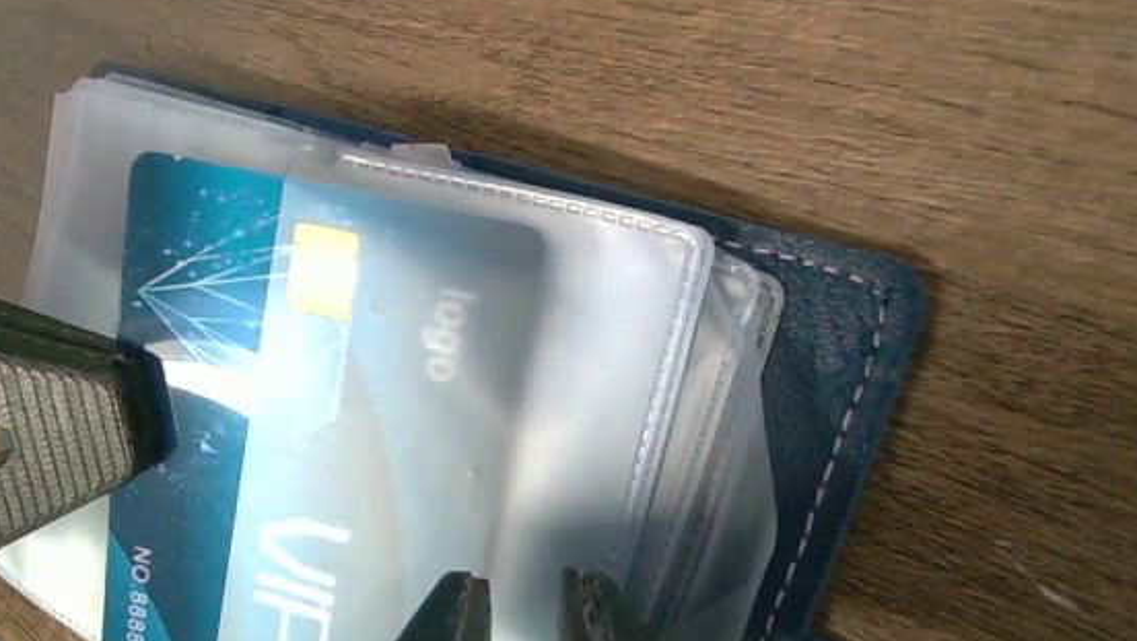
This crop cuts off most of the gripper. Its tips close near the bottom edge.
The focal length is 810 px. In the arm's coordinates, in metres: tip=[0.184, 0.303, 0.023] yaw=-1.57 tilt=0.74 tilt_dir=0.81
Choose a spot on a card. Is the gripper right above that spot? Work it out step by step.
Card: pixel (340, 332)
Going straight down, the gripper lands at: (533, 618)
Error right in the image ≈ -0.022 m
Error up in the image ≈ 0.035 m
Image right, in the arm's axes = (cos(yaw), sin(yaw)) = (cos(-1.57), sin(-1.57)) = (0.001, -1.000)
Image up, in the arm's axes = (-sin(yaw), cos(yaw)) = (1.000, 0.001)
Move = error right × image right + error up × image up = -0.022 × (0.001, -1.000) + 0.035 × (1.000, 0.001) = (0.035, 0.022) m
Target = tip + move = (0.184, 0.303) + (0.035, 0.022) = (0.219, 0.325) m
Distance to move = √(0.035² + 0.022²) = 0.041 m
Lined up (within 0.02 m)? 0.041 ≥ 0.02, so no
